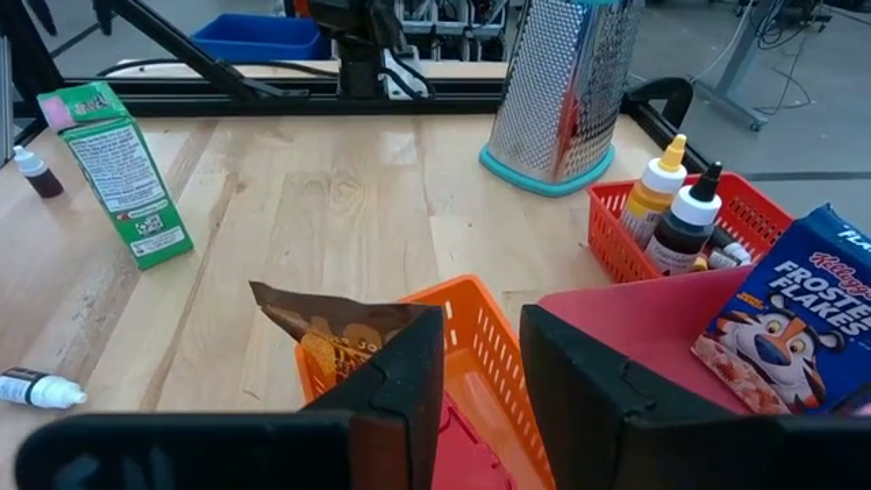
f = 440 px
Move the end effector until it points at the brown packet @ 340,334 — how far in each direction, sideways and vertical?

52 mm left; 45 mm down.

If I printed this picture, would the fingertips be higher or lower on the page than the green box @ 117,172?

Lower.

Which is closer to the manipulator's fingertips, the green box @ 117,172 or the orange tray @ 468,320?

The orange tray.

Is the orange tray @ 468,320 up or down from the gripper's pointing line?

Down.

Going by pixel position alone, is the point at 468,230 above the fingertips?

Yes.

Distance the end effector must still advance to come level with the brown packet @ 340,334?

Approx. 67 mm.

